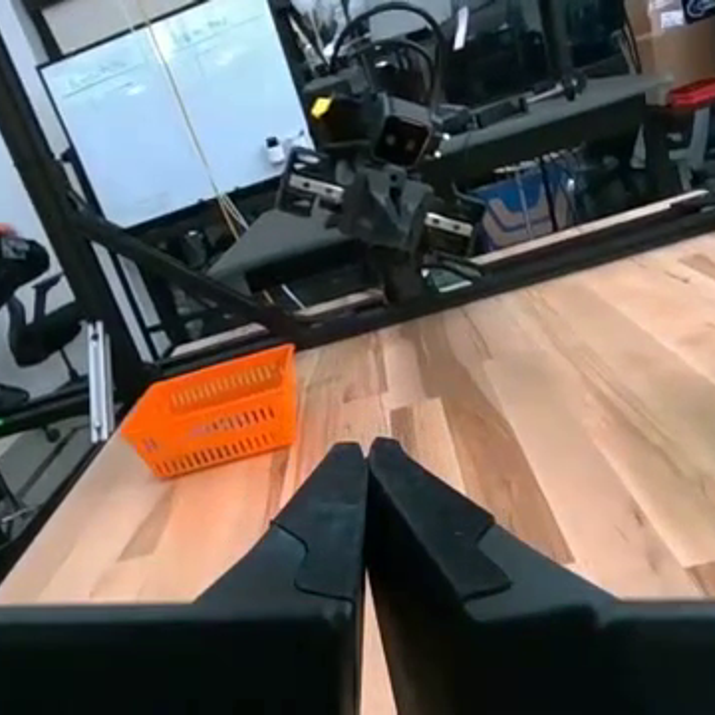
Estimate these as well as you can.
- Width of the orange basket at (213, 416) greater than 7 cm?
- yes
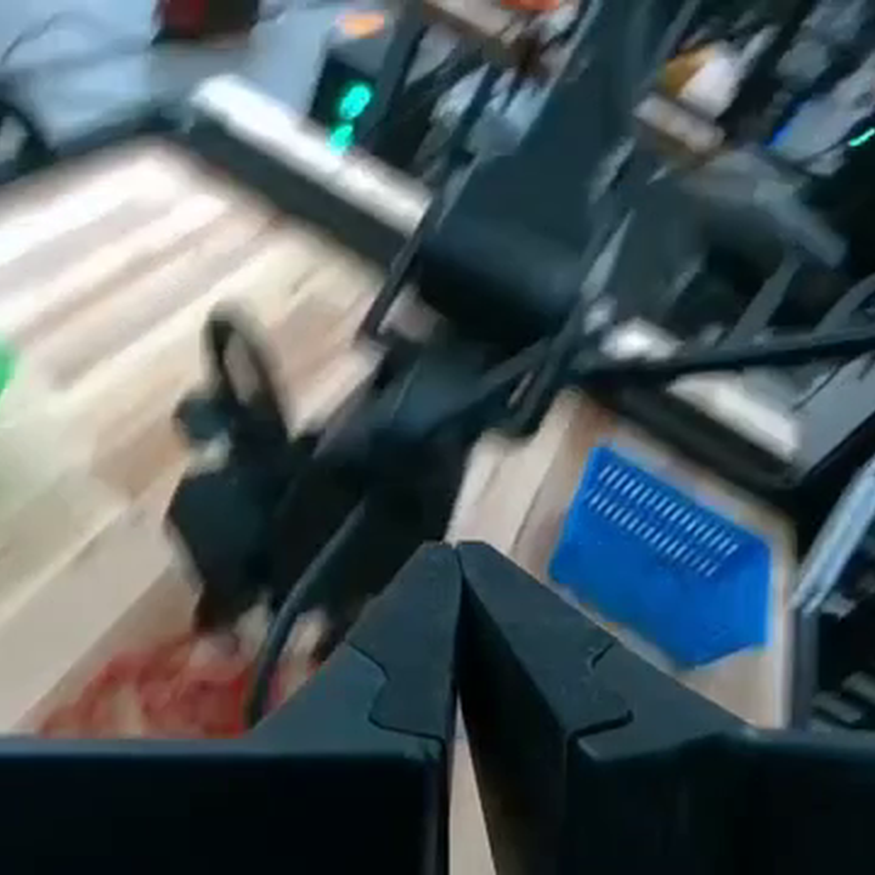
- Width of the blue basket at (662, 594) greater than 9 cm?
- yes
